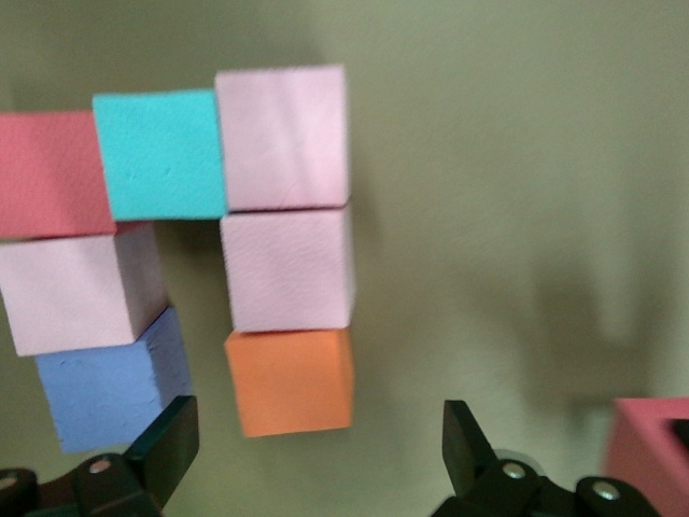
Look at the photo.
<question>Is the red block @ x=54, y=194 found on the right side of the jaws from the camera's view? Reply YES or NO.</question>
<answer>NO</answer>
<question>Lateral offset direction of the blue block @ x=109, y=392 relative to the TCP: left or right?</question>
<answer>left</answer>
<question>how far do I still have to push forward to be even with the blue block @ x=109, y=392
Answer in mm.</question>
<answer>approx. 62 mm</answer>
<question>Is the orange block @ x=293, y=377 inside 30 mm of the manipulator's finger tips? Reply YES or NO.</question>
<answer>NO</answer>
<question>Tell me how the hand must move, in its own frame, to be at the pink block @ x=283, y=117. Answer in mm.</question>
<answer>19 mm to the left, 126 mm up, 39 mm forward</answer>
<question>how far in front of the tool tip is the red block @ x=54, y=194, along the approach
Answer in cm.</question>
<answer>approx. 4.8 cm</answer>
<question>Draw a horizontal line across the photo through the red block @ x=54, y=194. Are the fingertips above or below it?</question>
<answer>below</answer>
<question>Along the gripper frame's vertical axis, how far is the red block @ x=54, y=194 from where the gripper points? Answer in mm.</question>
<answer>92 mm up</answer>
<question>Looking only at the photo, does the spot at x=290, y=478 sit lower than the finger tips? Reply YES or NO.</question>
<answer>YES</answer>
